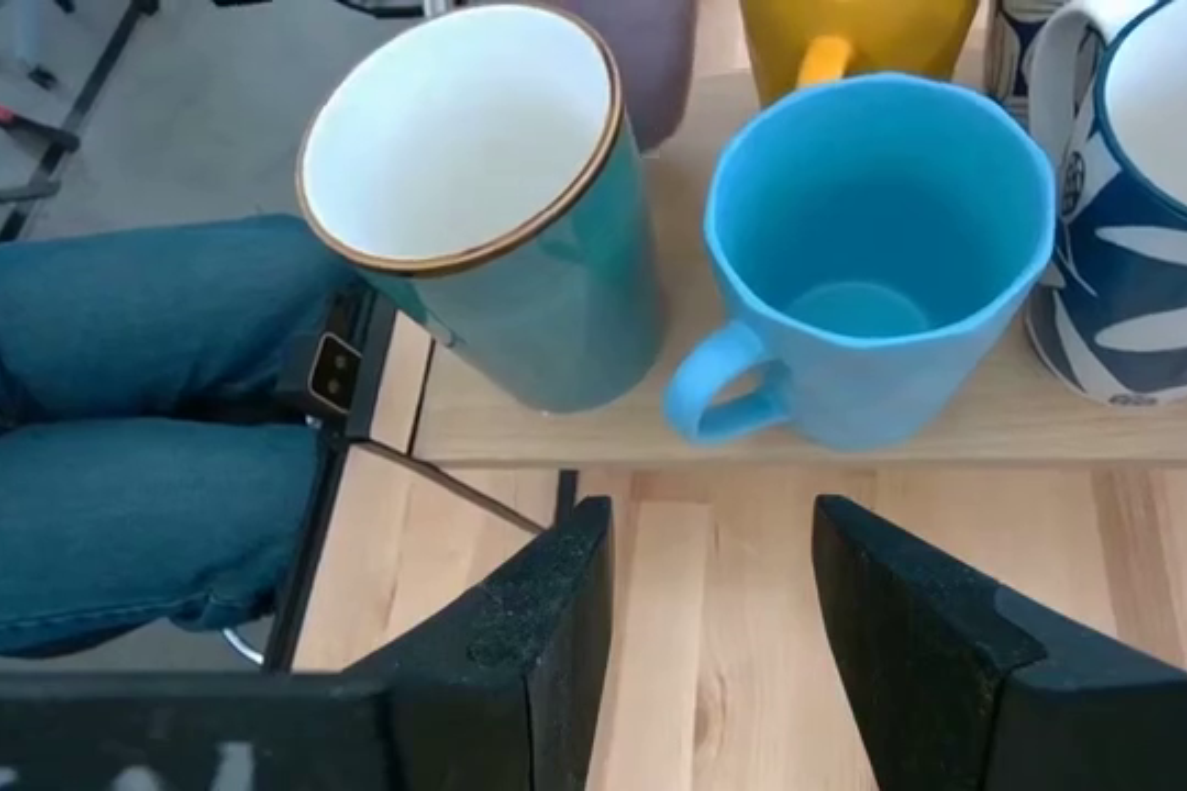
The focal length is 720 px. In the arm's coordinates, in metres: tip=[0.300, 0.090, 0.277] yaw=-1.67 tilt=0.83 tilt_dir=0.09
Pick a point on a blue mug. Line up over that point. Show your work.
Blue mug: at (880, 244)
Spot straight below the gripper: (791, 679)
Gap right in the picture ≈ 0.050 m
Gap up in the picture ≈ 0.137 m
Picture right, in the arm's axes = (cos(yaw), sin(yaw)) = (cos(-1.67), sin(-1.67)) = (-0.099, -0.995)
Picture up, in the arm's axes = (-sin(yaw), cos(yaw)) = (0.995, -0.099)
Move = gap right × picture right + gap up × picture up = 0.050 × (-0.099, -0.995) + 0.137 × (0.995, -0.099) = (0.131, -0.063) m
Goal = tip + move = (0.300, 0.090) + (0.131, -0.063) = (0.431, 0.027) m
Length of the move = √(0.131² + (-0.063)²) = 0.145 m
Lined up before moving (within 0.02 m)? 0.145 ≥ 0.02, so no
